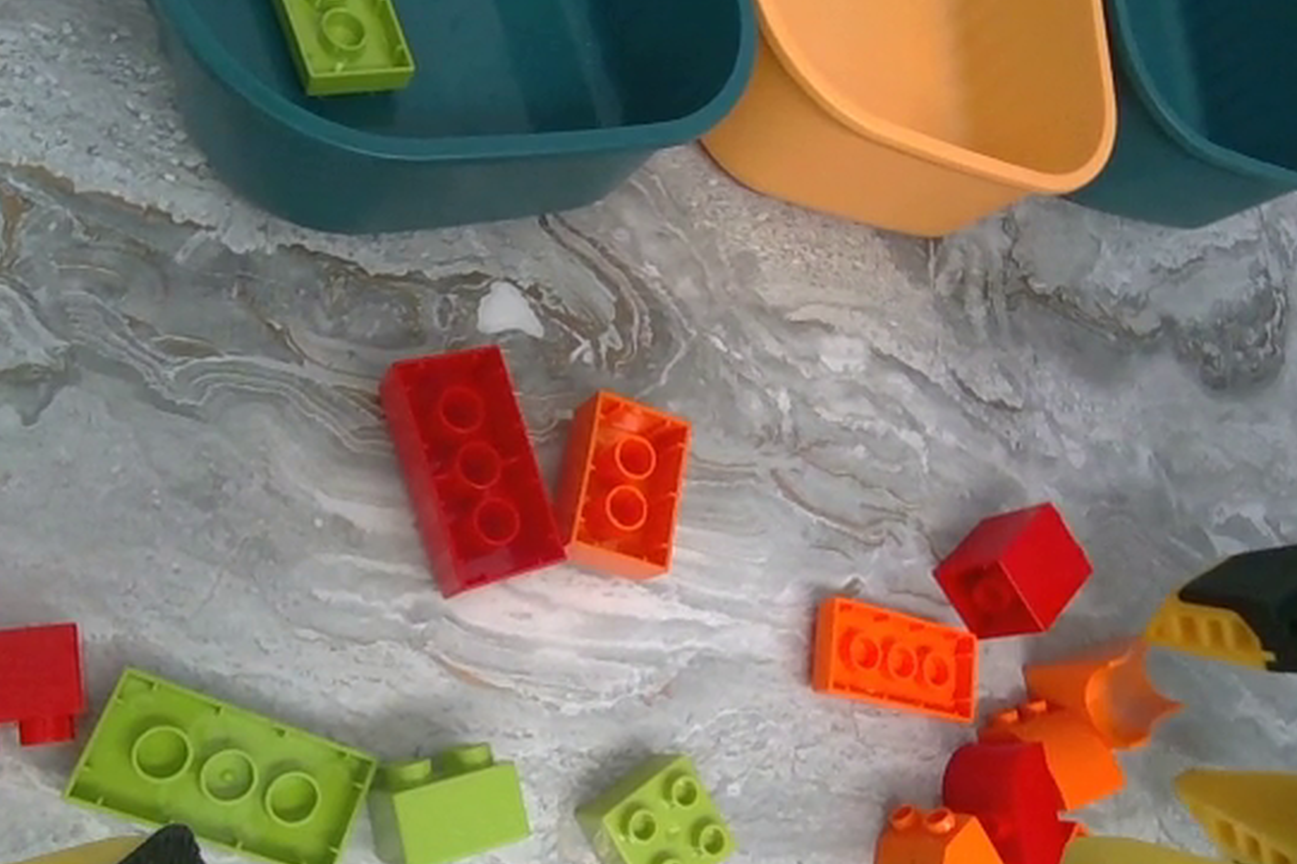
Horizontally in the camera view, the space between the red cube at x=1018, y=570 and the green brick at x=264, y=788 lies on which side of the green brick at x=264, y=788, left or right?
right
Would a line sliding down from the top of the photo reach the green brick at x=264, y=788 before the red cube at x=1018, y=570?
no
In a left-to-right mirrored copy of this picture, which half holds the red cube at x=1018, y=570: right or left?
left
